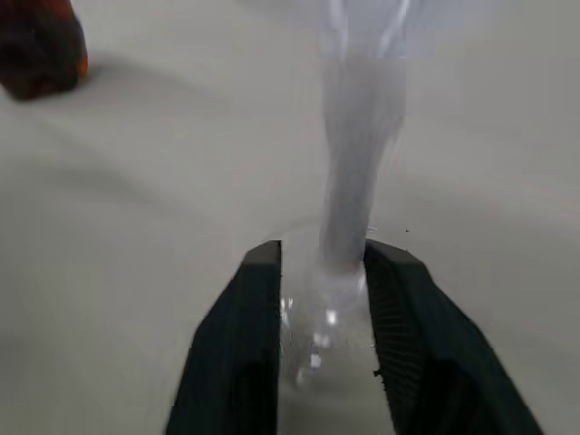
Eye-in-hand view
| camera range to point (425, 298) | 6.8 cm. |
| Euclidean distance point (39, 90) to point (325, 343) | 25.5 cm. |
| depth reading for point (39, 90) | 23.9 cm. |
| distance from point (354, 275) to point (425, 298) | 3.5 cm. |
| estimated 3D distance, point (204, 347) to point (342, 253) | 5.0 cm. |
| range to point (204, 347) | 6.2 cm. |
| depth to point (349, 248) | 10.0 cm. |
